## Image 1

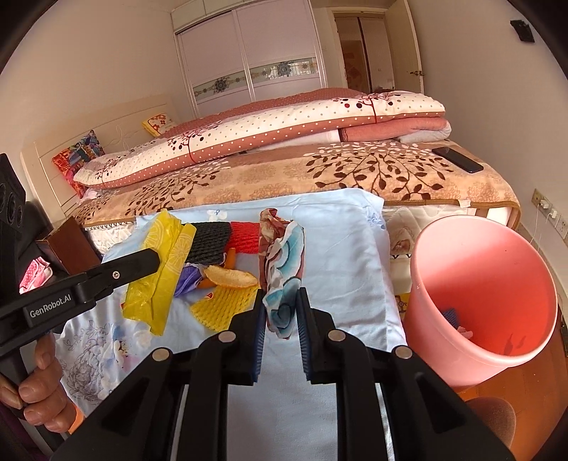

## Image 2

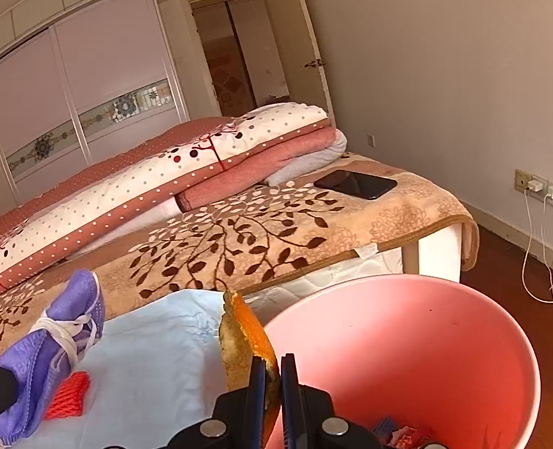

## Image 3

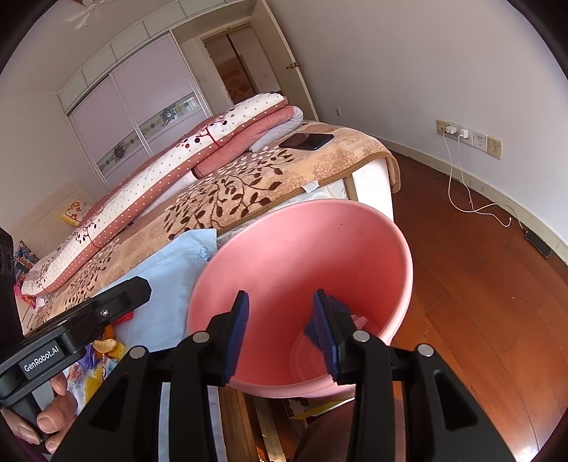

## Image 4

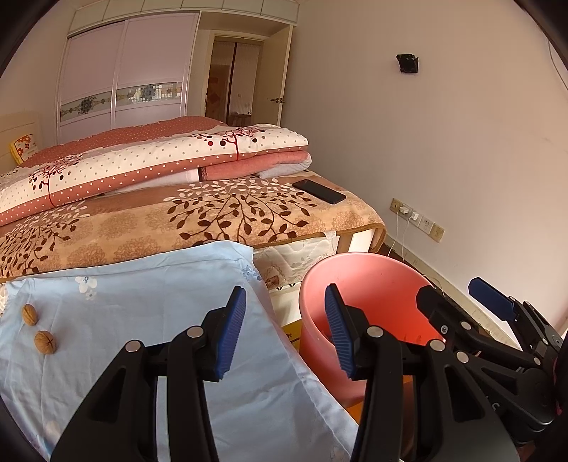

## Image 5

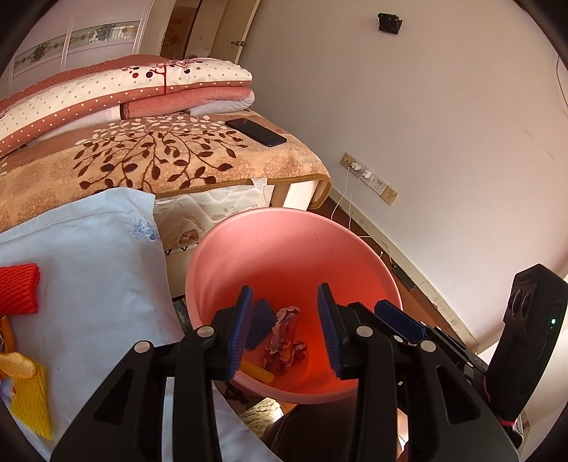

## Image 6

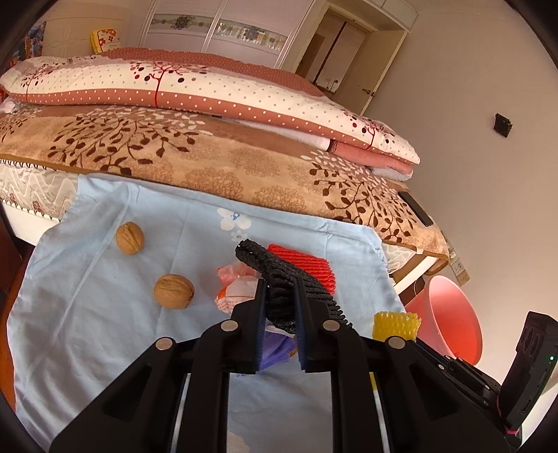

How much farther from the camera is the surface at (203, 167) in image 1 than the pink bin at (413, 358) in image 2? 379 mm.
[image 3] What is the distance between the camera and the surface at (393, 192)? 483 mm.
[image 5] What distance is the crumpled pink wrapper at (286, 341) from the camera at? 325 mm.
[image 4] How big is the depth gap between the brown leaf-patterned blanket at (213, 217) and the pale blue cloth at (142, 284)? 179 mm.
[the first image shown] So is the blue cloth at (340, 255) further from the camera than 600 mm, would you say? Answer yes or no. No.
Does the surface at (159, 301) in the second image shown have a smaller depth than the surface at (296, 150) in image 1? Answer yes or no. Yes.
